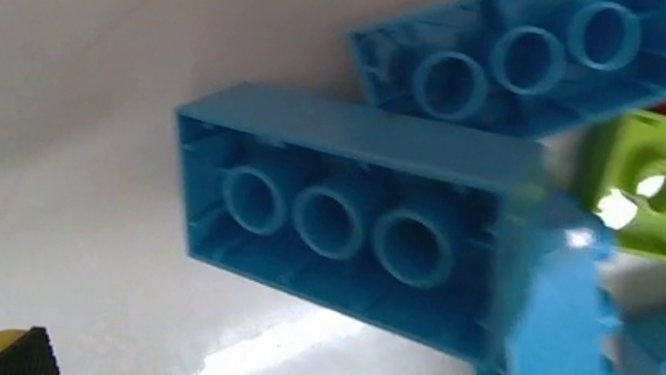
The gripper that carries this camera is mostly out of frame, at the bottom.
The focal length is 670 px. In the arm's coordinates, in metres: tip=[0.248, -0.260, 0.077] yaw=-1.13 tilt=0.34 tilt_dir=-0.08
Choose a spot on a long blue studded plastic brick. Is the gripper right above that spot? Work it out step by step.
Long blue studded plastic brick: pixel (374, 215)
Where the gripper would land: (360, 304)
Offset right in the picture ≈ 0.003 m
Offset up in the picture ≈ 0.015 m
Picture right, in the arm's axes = (cos(yaw), sin(yaw)) = (cos(-1.13), sin(-1.13)) = (0.427, -0.904)
Picture up, in the arm's axes = (-sin(yaw), cos(yaw)) = (0.904, 0.427)
Move = offset right × picture right + offset up × picture up = 0.003 × (0.427, -0.904) + 0.015 × (0.904, 0.427) = (0.015, 0.004) m
Goal = tip + move = (0.248, -0.260) + (0.015, 0.004) = (0.263, -0.256) m
Length of the move = √(0.015² + 0.004²) = 0.016 m
Lined up (within 0.02 m)? 0.016 < 0.02, so yes
